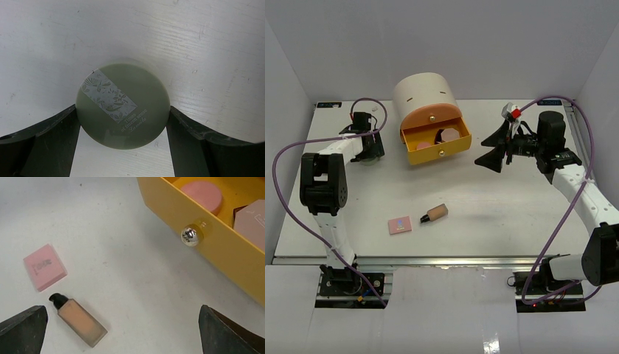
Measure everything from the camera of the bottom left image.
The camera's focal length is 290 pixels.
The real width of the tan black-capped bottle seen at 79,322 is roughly 3.1 centimeters.
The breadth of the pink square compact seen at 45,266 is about 5.8 centimeters.
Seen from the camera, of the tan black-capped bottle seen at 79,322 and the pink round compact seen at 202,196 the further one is the tan black-capped bottle.
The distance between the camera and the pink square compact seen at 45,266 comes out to 48.5 centimeters.
